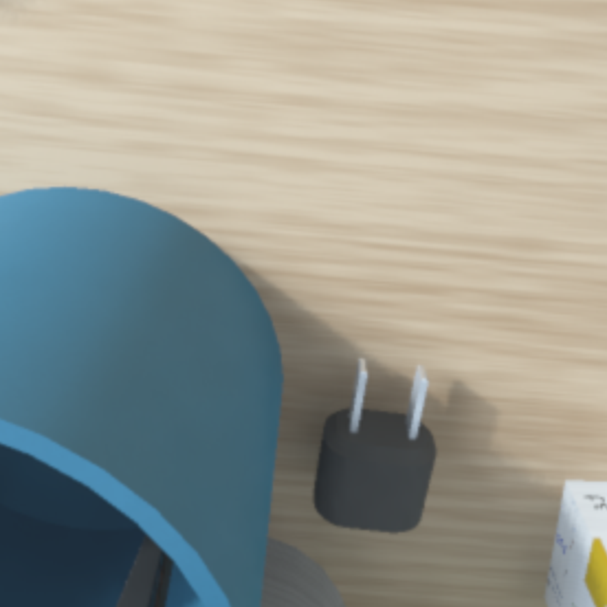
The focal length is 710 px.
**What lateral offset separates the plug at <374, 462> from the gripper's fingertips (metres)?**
0.010 m to the left

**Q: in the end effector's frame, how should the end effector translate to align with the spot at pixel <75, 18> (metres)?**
0.066 m to the left, 0.086 m up

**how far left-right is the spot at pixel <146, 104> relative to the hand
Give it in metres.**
0.054 m to the left

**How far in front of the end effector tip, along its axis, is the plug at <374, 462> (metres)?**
~0.010 m

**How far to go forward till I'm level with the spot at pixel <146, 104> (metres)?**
~0.032 m

